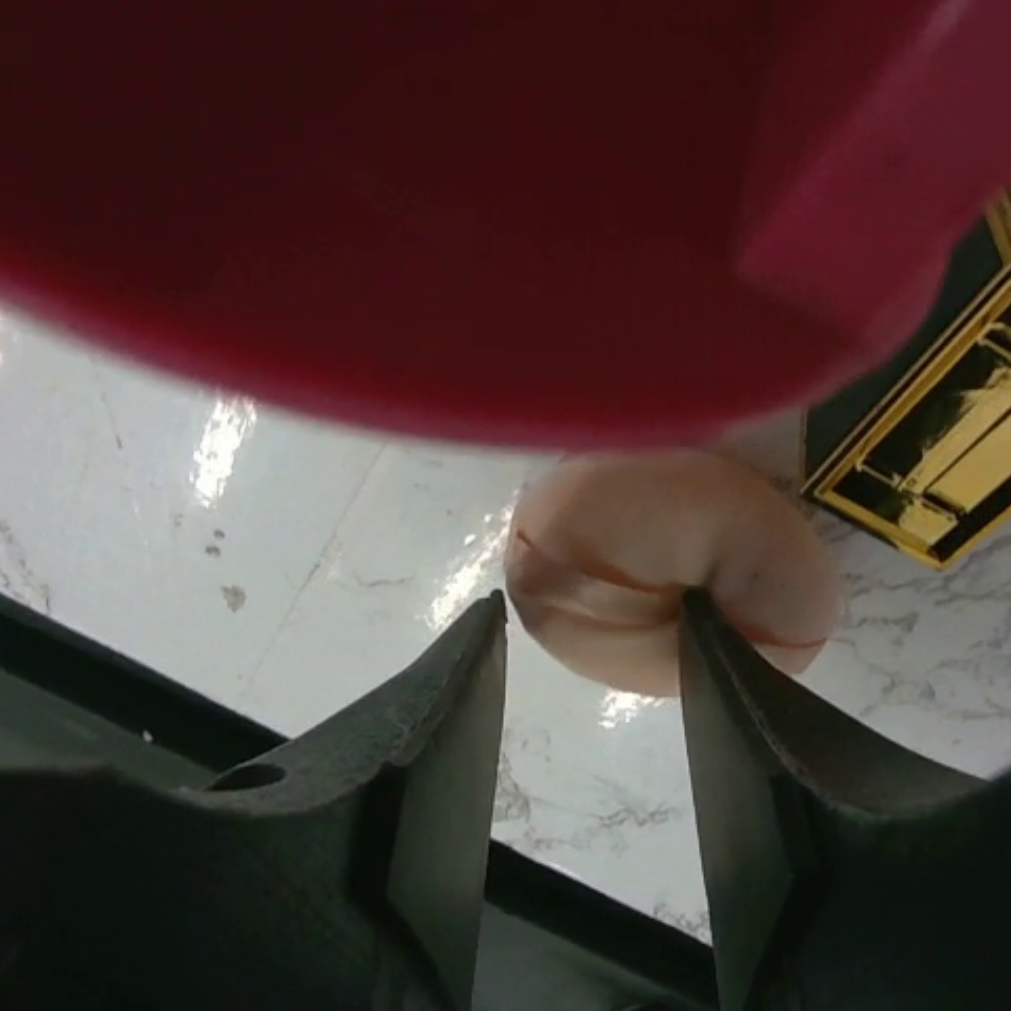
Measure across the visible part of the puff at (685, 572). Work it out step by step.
Physical size ≈ 5.5 cm
Opposite edges: (507, 582), (833, 564)
Size in the image = √((833 − 507)² + (582 − 564)²) = 326 px
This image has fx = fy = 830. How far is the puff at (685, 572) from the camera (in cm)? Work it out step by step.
Depth = focal length × physical size / size in the image = 830 × 5.5 / 326 = 14.0 cm
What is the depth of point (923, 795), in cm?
6.7
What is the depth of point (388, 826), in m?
0.067
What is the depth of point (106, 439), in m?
0.156
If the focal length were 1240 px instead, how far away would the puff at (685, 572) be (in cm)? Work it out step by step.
Depth = focal length × physical size / size in the image = 1240 × 5.5 / 326 = 20.9 cm
